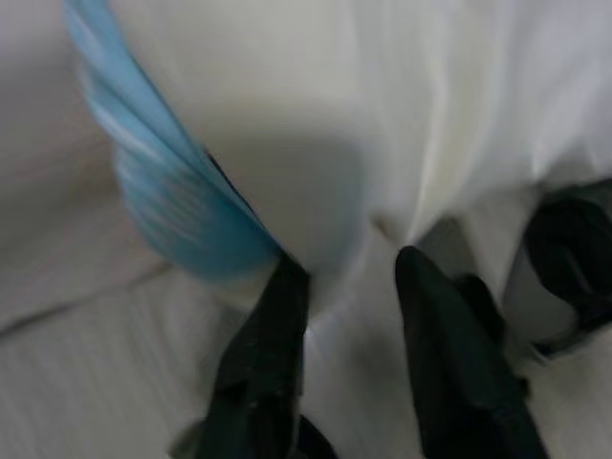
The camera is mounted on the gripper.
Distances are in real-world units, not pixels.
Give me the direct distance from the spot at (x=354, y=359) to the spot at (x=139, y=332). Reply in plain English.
That's roughly 11.9 in.
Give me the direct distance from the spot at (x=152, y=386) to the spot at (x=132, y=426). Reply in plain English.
That's roughly 2.2 in.
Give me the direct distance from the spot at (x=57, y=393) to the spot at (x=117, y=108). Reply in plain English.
That's roughly 23.5 in.
